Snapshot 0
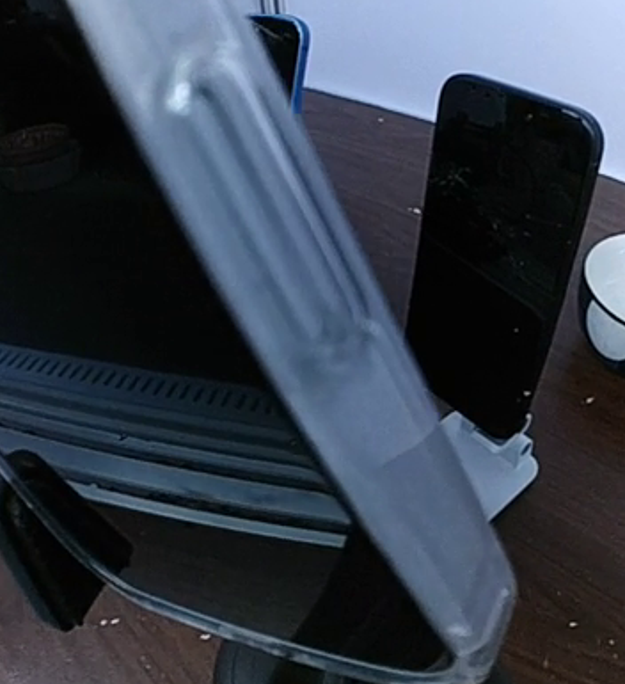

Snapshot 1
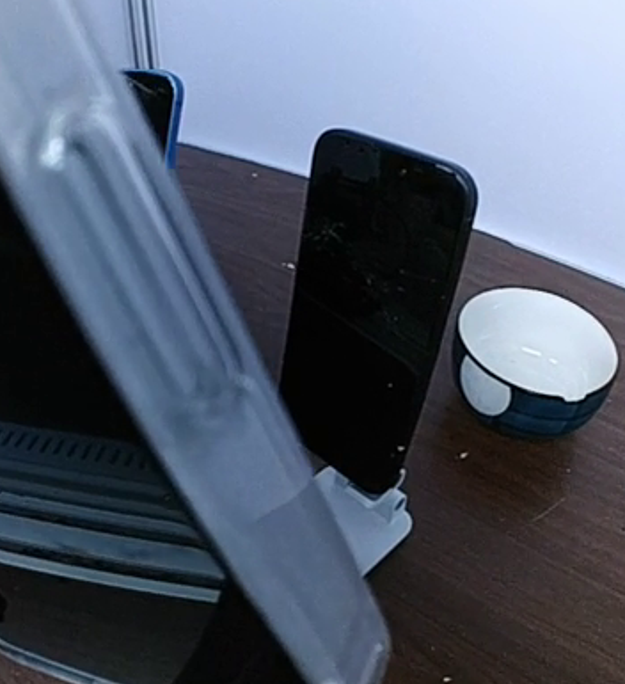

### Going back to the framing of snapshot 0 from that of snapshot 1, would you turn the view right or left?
Left

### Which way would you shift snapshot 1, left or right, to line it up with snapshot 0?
Right

